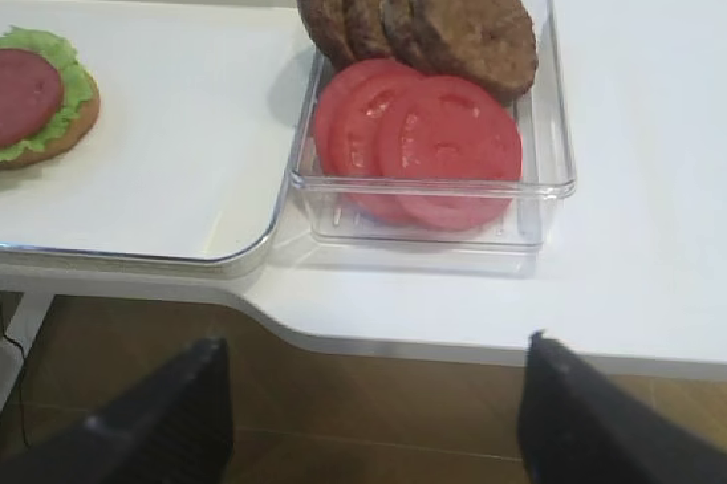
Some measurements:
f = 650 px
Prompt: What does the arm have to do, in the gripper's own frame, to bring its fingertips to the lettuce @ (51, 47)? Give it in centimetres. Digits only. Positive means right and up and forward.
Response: (-20.0, 3.8, 32.1)

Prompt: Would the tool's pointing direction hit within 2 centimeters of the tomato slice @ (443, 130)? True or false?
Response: false

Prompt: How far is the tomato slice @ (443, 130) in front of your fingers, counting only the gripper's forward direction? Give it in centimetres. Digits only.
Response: 23.0

